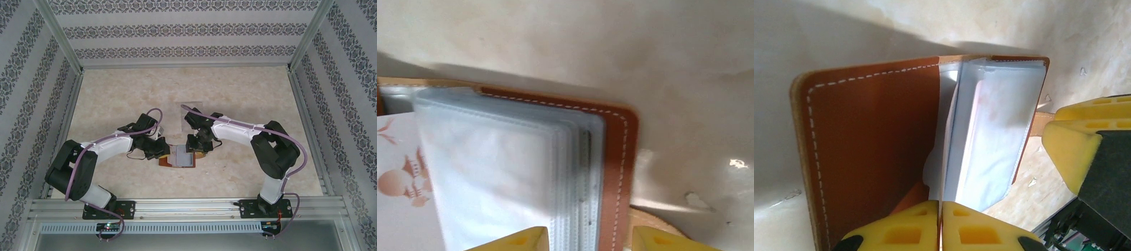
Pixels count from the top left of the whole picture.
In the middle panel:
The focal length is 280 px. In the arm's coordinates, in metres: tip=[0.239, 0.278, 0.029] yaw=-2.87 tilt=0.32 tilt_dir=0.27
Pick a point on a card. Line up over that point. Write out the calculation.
Card: pixel (388, 194)
Spot straight below the gripper: (603, 209)
Error right in the image ≈ -0.081 m
Error up in the image ≈ 0.004 m
Image right, in the arm's axes = (cos(yaw), sin(yaw)) = (cos(-2.87), sin(-2.87)) = (-0.963, -0.268)
Image up, in the arm's axes = (-sin(yaw), cos(yaw)) = (0.268, -0.963)
Move = error right × image right + error up × image up = -0.081 × (-0.963, -0.268) + 0.004 × (0.268, -0.963) = (0.079, 0.018) m
Goal = tip + move = (0.239, 0.278) + (0.079, 0.018) = (0.318, 0.296) m
Distance to move = √(0.079² + 0.018²) = 0.081 m
Lined up before moving (within 0.02 m)? 0.081 ≥ 0.02, so no
